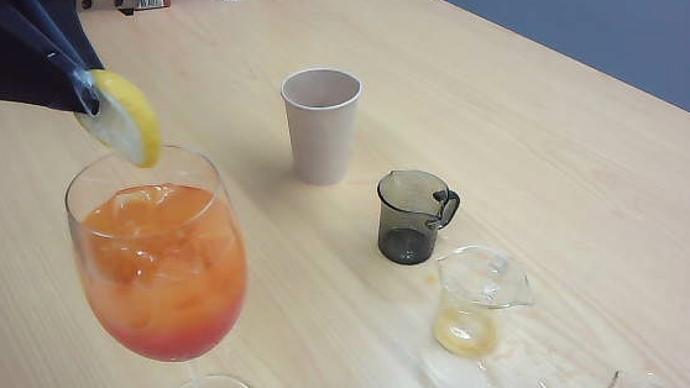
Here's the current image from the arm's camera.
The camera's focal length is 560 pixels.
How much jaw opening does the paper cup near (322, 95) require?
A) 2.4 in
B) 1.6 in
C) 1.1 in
A
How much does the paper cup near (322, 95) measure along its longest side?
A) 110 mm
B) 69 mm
A
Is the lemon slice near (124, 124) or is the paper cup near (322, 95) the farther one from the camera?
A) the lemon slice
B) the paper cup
B
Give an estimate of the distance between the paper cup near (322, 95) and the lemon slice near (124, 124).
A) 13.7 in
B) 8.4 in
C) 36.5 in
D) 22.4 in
A
